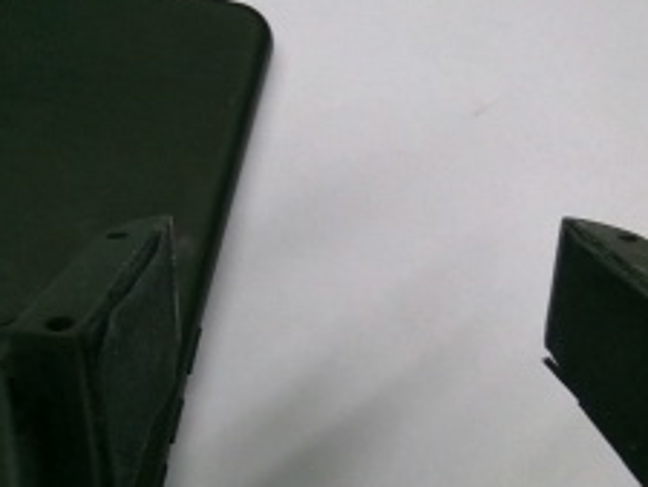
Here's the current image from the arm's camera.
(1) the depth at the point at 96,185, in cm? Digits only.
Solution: 14.6
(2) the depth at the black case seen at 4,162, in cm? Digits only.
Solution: 14.5
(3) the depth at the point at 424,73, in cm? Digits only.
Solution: 19.2
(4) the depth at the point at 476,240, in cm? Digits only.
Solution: 16.5
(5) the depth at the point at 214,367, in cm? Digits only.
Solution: 13.8
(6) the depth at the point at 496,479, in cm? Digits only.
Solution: 13.4
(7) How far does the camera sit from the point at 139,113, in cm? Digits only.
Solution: 15.8
